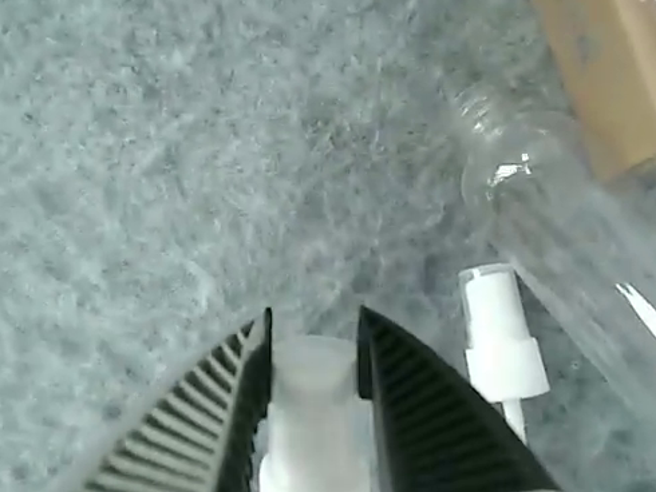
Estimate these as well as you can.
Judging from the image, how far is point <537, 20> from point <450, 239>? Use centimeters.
7.7 cm.
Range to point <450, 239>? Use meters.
0.194 m.
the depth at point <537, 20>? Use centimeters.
19.6 cm.
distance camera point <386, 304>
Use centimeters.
19.4 cm.
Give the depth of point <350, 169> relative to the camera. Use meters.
0.200 m.
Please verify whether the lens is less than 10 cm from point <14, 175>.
Nope.
